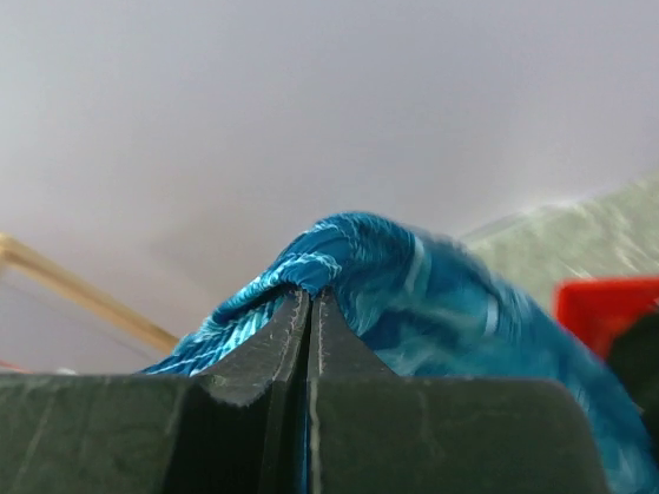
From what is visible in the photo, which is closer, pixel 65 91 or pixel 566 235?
pixel 65 91

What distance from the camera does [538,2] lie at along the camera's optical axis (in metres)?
0.57

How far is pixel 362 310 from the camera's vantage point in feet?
0.56

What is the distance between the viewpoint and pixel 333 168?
0.77 meters

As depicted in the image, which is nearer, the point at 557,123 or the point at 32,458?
the point at 32,458

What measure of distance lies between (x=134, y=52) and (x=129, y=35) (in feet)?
0.07

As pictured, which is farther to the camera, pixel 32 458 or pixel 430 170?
pixel 430 170

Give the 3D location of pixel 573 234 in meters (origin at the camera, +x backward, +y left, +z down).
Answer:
(-0.773, -0.410, -0.022)

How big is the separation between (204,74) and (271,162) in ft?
0.56

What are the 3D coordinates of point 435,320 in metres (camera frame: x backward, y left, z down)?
(-0.193, -0.044, 0.030)

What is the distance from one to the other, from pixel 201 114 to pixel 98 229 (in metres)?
0.33

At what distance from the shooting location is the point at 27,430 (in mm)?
32

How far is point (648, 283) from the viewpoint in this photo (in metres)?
0.58

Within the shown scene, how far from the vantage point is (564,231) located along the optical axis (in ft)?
2.58

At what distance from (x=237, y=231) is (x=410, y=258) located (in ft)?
2.34

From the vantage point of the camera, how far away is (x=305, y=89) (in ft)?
2.19

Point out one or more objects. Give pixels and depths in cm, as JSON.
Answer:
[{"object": "fabric", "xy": [415, 295], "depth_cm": 18.6}]

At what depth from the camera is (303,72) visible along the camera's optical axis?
65.0 cm
